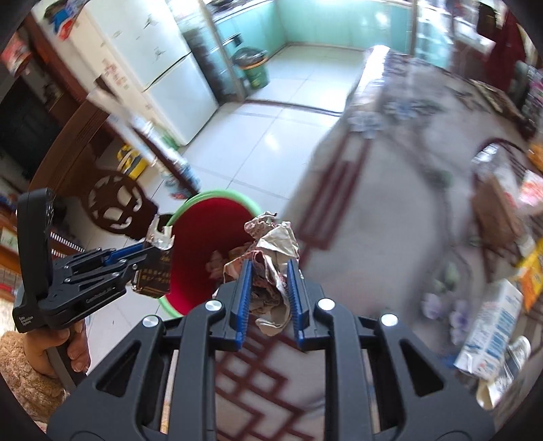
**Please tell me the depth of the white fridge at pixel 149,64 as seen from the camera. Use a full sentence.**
Along the camera's viewing axis, the white fridge at pixel 149,64 is 922 millimetres out.

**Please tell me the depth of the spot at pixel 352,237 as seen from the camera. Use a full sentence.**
Along the camera's viewing axis, the spot at pixel 352,237 is 217 millimetres out.

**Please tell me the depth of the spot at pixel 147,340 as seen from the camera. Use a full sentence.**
Along the camera's viewing axis, the spot at pixel 147,340 is 53 millimetres out.

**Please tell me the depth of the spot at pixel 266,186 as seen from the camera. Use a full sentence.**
Along the camera's viewing axis, the spot at pixel 266,186 is 1177 millimetres out.

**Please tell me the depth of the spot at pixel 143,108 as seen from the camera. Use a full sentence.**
Along the camera's viewing axis, the spot at pixel 143,108 is 1196 millimetres out.

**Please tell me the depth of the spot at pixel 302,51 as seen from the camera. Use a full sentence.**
Along the camera's viewing axis, the spot at pixel 302,51 is 1904 millimetres out.

